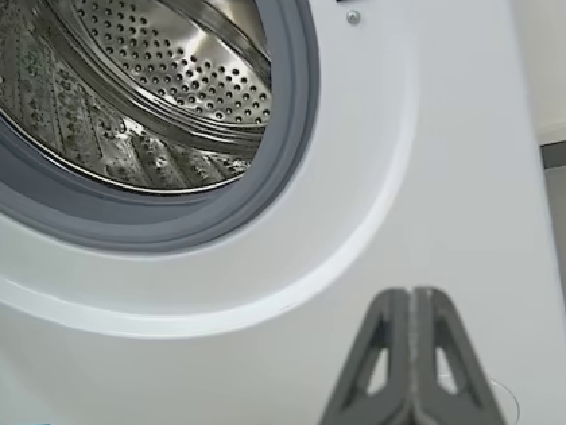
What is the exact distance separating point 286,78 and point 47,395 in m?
0.43

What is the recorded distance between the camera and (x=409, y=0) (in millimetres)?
409

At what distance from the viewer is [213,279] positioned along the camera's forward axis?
1.927 feet

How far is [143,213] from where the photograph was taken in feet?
1.97

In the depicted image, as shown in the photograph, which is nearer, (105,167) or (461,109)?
(461,109)

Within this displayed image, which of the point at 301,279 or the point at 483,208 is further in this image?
the point at 301,279

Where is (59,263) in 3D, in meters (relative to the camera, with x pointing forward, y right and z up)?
(0.619, -0.193, -0.046)

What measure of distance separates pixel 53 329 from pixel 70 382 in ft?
0.23

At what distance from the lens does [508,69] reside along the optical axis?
1.362 feet

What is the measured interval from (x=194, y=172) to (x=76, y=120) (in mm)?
150

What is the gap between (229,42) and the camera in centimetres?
87.5

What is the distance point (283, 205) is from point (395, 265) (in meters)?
0.10

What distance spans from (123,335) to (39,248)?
10.2 centimetres

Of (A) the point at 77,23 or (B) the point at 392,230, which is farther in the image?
(A) the point at 77,23

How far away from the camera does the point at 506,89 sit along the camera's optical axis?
0.42 m

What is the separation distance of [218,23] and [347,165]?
1.416ft

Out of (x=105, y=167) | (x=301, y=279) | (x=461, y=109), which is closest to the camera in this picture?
(x=461, y=109)

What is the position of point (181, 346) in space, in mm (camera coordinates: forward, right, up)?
(616, -91, -121)

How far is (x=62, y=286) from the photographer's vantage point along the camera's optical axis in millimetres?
632

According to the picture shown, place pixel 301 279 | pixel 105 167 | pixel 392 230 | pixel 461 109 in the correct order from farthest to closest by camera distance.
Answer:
pixel 105 167
pixel 301 279
pixel 392 230
pixel 461 109

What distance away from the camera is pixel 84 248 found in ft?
1.99

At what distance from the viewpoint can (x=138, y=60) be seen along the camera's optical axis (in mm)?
909

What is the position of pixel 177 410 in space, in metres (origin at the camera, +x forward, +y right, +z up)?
(0.670, -0.105, -0.197)
